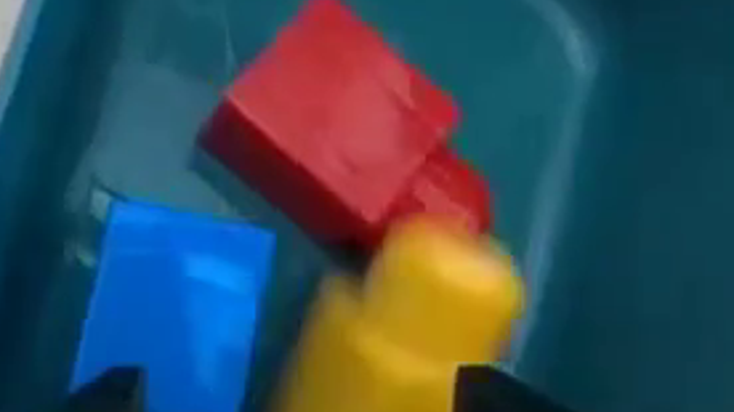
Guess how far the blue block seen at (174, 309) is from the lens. Close to 14.9 centimeters.
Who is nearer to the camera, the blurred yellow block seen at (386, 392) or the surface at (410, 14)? Going with the blurred yellow block seen at (386, 392).
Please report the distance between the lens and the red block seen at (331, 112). 16.6 centimeters from the camera.
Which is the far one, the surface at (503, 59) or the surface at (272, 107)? Farther: the surface at (503, 59)
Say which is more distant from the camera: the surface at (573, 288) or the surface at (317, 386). The more distant is the surface at (573, 288).
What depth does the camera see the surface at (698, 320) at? Roughly 17.6 centimeters.
